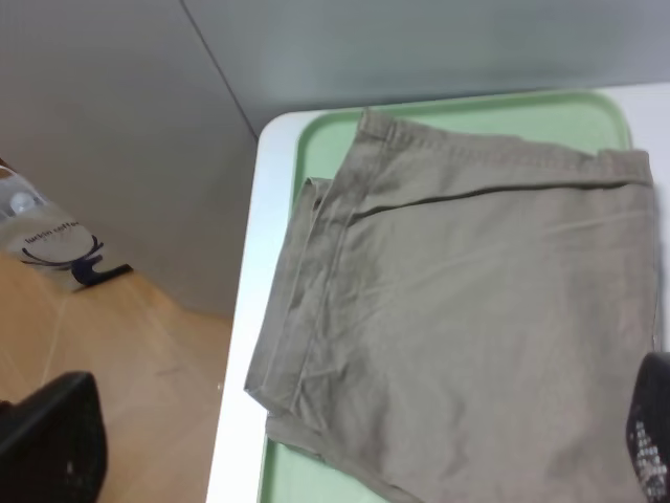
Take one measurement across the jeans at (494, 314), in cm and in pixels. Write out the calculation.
True size ≈ 24.1 cm
Edges: (269, 298), (655, 326)
Size in pixels = sqrt((655 - 269)^2 + (326 - 298)^2) = 387 px
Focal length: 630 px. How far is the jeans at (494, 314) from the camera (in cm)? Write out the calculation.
Distance from the camera = focal length * true size / size in pixels = 630 * 24.1 / 387 = 39.2 cm
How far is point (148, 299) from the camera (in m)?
1.386
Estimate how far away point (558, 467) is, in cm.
34.7
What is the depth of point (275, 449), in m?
0.435
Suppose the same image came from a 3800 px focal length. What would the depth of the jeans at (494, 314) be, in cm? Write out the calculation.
Distance from the camera = focal length * true size / size in pixels = 3800 * 24.1 / 387 = 236.6 cm
